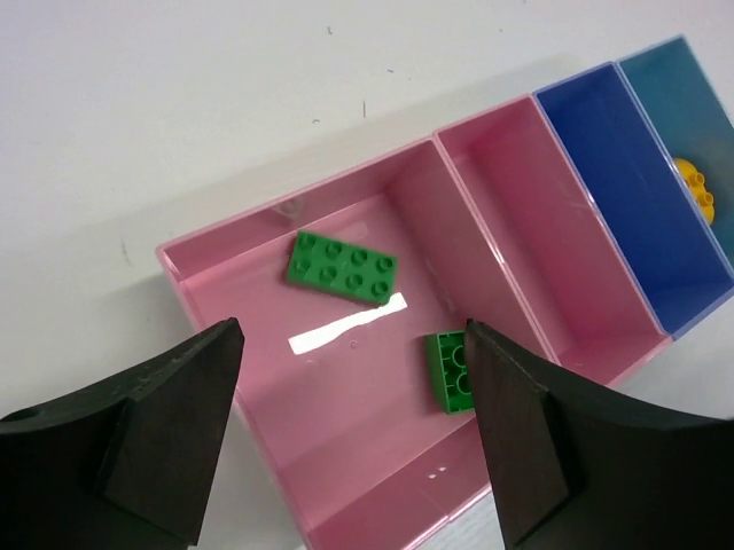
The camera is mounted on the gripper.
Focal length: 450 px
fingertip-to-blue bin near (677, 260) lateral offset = Right: 21.8 cm
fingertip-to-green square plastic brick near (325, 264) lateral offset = Left: 2.0 cm
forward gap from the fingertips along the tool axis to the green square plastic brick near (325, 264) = 9.4 cm
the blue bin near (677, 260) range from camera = 30.6 cm
